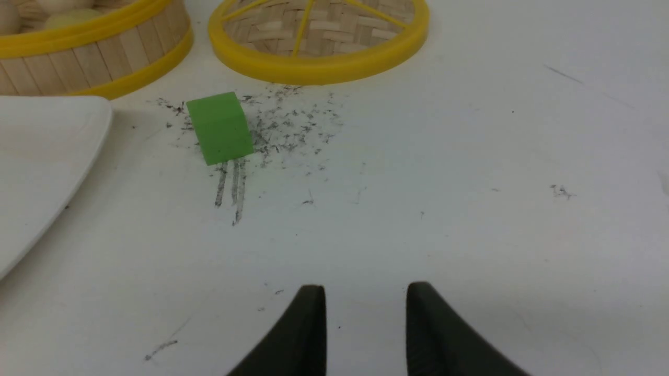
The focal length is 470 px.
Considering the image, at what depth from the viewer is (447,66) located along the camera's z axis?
0.429 meters

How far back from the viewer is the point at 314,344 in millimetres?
102

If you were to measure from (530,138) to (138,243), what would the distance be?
0.911 ft

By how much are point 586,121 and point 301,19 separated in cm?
25.9

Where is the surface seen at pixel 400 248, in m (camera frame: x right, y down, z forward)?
(0.033, 0.030, 0.278)

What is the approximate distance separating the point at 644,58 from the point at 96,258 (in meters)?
0.470

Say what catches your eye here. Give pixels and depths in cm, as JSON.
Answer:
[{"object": "steamer basket", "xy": [89, 58], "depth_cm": 38.5}, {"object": "plate", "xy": [47, 156], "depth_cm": 34.3}]

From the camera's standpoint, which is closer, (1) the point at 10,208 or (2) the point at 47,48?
(1) the point at 10,208

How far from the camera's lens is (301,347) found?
3.38 inches

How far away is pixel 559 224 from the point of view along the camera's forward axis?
0.946ft

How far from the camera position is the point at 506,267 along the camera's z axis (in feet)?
0.874

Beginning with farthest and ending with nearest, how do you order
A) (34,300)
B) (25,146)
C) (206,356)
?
(25,146) > (34,300) > (206,356)

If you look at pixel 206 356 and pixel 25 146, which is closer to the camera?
pixel 206 356

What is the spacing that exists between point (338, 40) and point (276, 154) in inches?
5.50

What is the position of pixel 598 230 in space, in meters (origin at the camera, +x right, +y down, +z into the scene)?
(0.151, 0.020, 0.284)

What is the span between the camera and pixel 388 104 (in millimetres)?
388

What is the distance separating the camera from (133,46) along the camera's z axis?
404 mm

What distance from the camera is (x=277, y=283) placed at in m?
0.263
